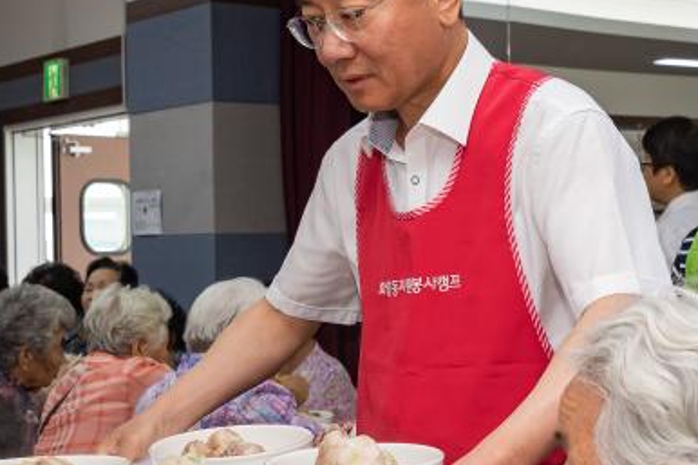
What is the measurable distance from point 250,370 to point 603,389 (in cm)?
84

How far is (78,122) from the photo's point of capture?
28.8 feet

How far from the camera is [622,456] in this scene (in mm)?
1103

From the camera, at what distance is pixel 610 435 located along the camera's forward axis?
1.12 m

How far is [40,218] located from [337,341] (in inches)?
159

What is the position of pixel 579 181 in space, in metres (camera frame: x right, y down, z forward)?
(0.26, -0.06, 1.52)

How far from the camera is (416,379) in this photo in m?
1.63

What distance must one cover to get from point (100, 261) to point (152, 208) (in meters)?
0.36

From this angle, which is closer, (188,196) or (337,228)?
(337,228)

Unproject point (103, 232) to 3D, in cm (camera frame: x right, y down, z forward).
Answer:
(-170, 0, 943)

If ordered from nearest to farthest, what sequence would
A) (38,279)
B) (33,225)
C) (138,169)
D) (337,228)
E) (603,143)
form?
(603,143)
(337,228)
(38,279)
(138,169)
(33,225)

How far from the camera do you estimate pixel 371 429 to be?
1741 mm

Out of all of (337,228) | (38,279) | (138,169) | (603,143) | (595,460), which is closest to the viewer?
(595,460)

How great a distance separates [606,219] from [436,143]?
253mm

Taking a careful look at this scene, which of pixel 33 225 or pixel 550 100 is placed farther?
pixel 33 225

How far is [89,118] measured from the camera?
8.51 metres

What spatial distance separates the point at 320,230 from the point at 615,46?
10.2 ft

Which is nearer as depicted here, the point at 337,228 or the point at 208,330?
the point at 337,228

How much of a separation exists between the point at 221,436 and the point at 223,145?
4670 millimetres

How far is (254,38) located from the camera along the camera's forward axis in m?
6.27

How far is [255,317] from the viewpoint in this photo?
193cm

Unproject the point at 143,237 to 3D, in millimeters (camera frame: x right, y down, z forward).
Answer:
(-1002, 27, 6630)

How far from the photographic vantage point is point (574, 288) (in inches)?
58.9
